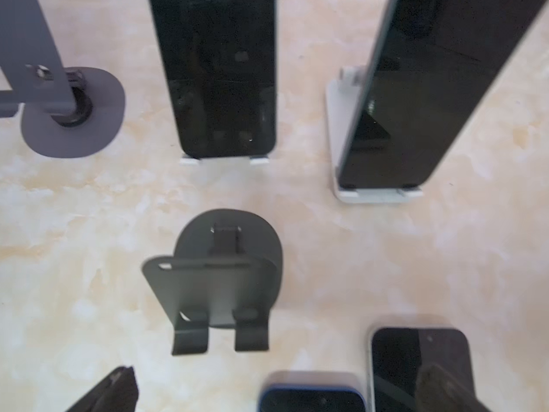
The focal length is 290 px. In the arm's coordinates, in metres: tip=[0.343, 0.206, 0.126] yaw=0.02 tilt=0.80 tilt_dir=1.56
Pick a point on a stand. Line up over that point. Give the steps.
Stand: pixel (240, 238)
Spot straight below the gripper: (267, 352)
Error right in the image: about -0.023 m
Error up in the image: about 0.074 m
Image right, in the arm's axes = (cos(yaw), sin(yaw)) = (cos(0.02), sin(0.02)) = (1.000, 0.020)
Image up, in the arm's axes = (-sin(yaw), cos(yaw)) = (-0.020, 1.000)
Move = error right * image right + error up * image up = -0.023 * (1.000, 0.020) + 0.074 * (-0.020, 1.000) = (-0.024, 0.074) m
Target = tip + move = (0.343, 0.206) + (-0.024, 0.074) = (0.319, 0.280) m
Length of the move = sqrt((-0.024)^2 + 0.074^2) = 0.078 m
Lined up before the move (within 0.02 m)? 0.078 >= 0.02, so no
